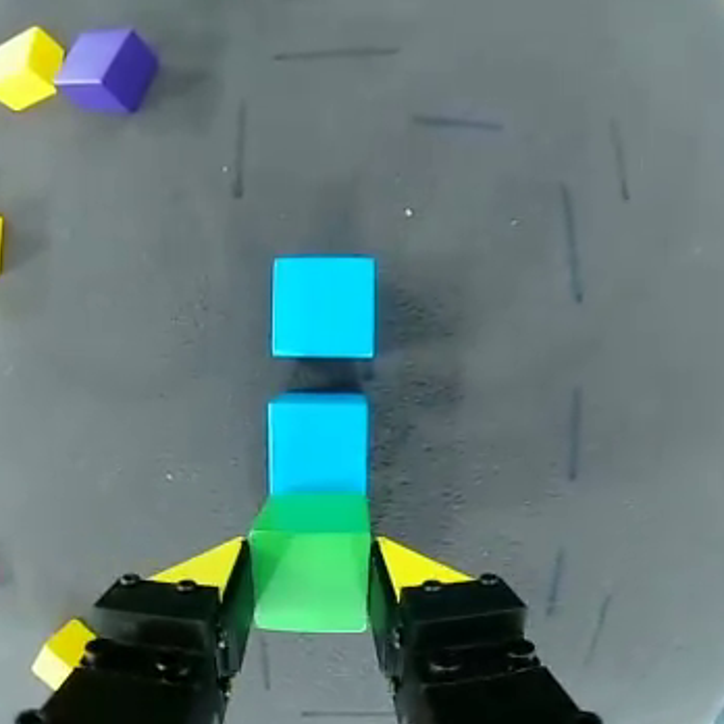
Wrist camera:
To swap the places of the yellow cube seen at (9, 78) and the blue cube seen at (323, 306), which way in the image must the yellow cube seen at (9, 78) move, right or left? right
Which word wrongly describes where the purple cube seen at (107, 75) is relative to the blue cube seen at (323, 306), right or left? right
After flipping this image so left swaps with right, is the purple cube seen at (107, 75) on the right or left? right
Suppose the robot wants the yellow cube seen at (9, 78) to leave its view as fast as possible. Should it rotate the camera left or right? right
